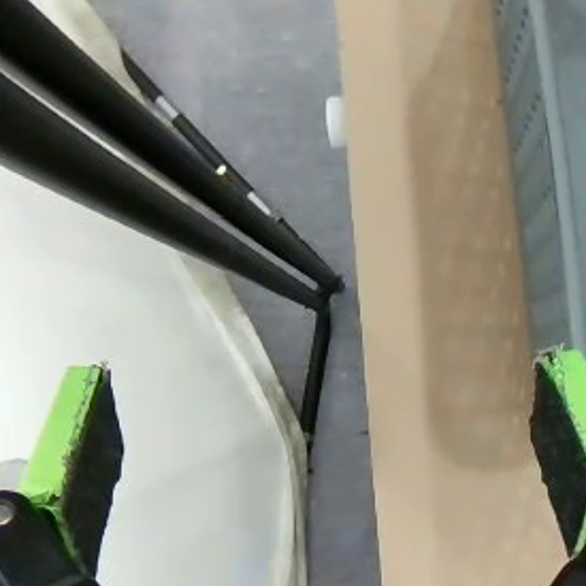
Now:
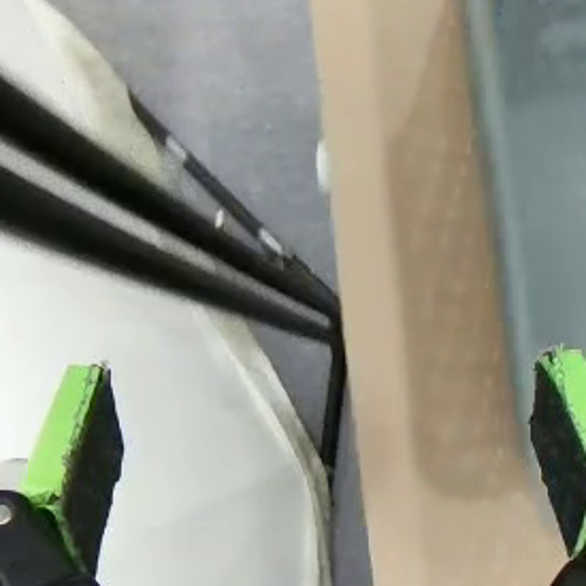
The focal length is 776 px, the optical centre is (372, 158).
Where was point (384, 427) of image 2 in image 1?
[396, 392]
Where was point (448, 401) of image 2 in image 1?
[464, 367]
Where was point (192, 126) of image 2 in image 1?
[185, 85]
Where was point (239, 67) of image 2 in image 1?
[234, 30]
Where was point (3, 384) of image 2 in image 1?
out of view
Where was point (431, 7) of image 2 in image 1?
out of view
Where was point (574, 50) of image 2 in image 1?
out of view
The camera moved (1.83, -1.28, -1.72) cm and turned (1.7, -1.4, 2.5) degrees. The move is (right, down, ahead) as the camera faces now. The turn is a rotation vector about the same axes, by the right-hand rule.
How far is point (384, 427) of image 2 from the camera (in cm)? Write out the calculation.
Same point in image 1: (396, 392)
Lens distortion: too large to triangulate
Depth ≈ 36.0 cm
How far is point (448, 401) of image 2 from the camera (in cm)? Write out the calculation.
Same point in image 1: (464, 367)
Lens distortion: too large to triangulate
Depth ≈ 36.1 cm
